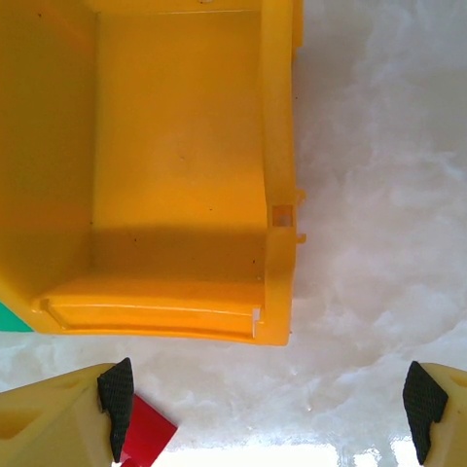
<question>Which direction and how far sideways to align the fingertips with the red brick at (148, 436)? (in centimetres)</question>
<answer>6.1 left</answer>
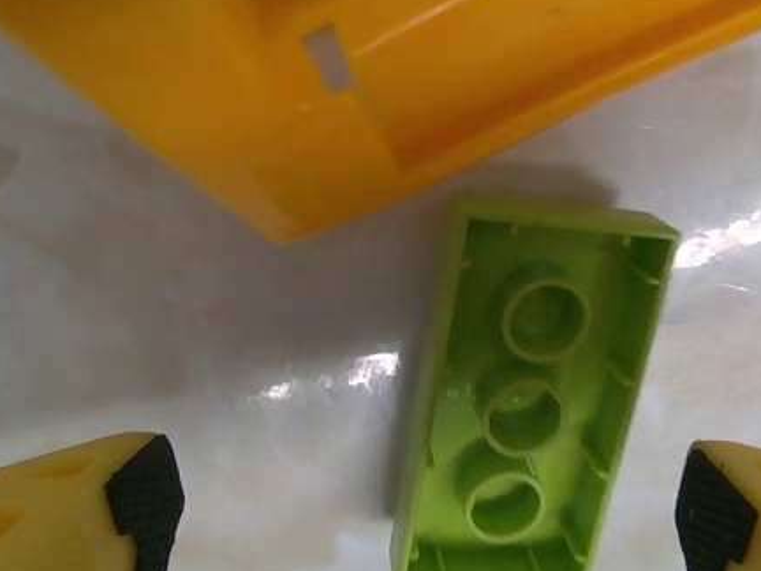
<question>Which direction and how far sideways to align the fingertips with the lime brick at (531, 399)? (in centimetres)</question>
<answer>1.6 right</answer>
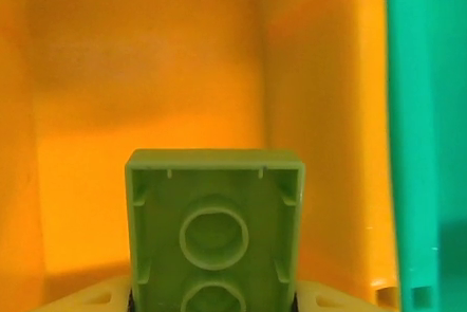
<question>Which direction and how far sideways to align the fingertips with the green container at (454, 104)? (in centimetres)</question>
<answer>11.9 right</answer>
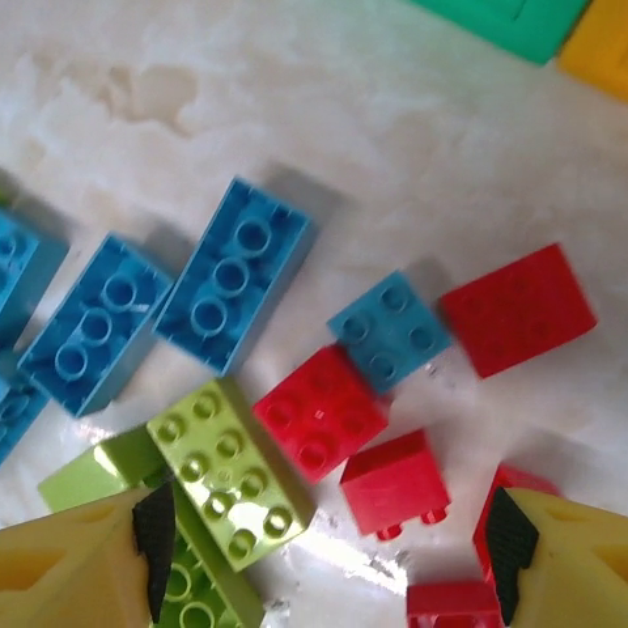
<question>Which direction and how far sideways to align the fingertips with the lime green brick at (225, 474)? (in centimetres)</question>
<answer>3.6 left</answer>
